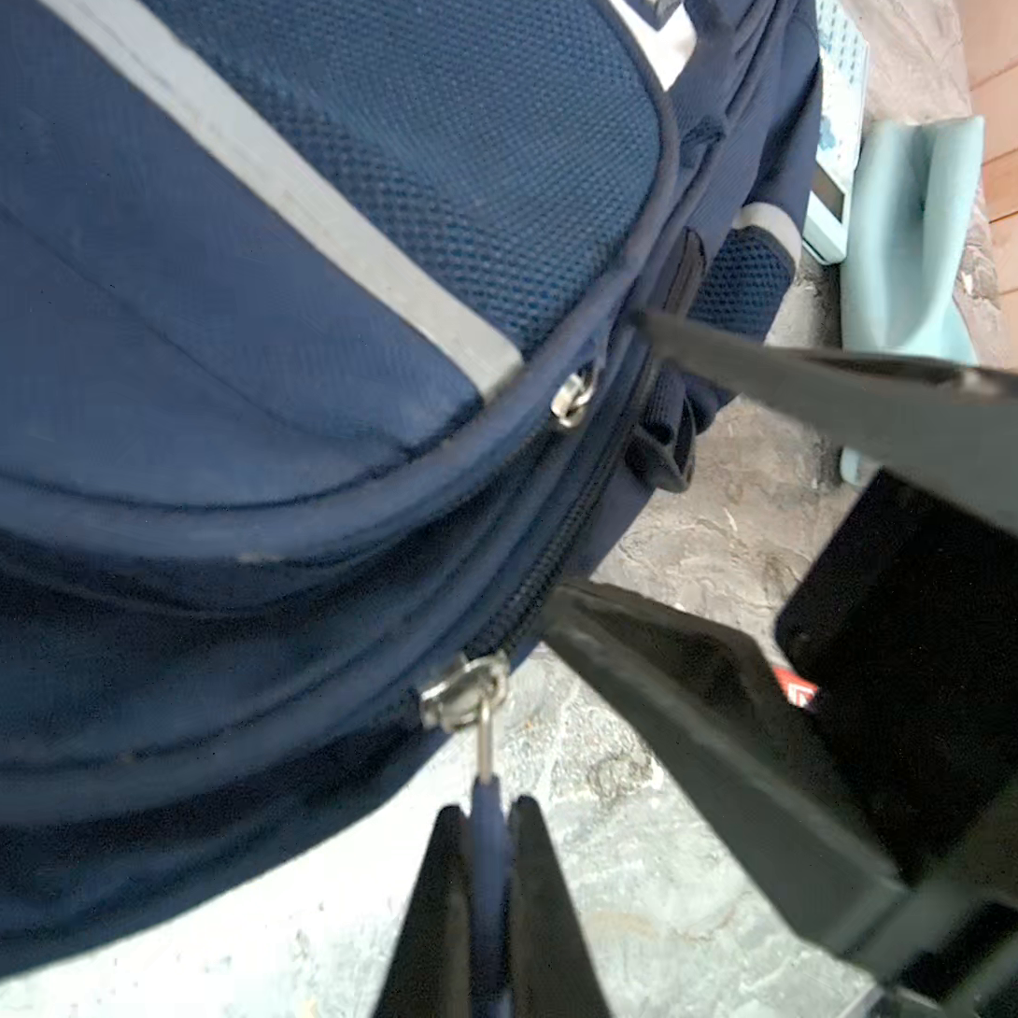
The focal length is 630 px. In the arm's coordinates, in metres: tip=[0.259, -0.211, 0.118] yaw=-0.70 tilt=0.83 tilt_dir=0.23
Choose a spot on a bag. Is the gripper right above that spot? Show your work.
Bag: pixel (145, 233)
Where the gripper would land: (481, 834)
Error right in the picture: about -0.051 m
Error up in the picture: about 0.076 m
Picture right, in the arm's axes = (cos(yaw), sin(yaw)) = (cos(-0.70), sin(-0.70)) = (0.765, -0.644)
Picture up, in the arm's axes = (-sin(yaw), cos(yaw)) = (0.644, 0.765)
Move = error right * picture right + error up * picture up = -0.051 * (0.765, -0.644) + 0.076 * (0.644, 0.765) = (0.010, 0.091) m
New position = tip + move = (0.259, -0.211) + (0.010, 0.091) = (0.269, -0.120) m
Length of the move = sqrt(0.010^2 + 0.091^2) = 0.092 m
Lined up (within 0.02 m)? 0.092 >= 0.02, so no
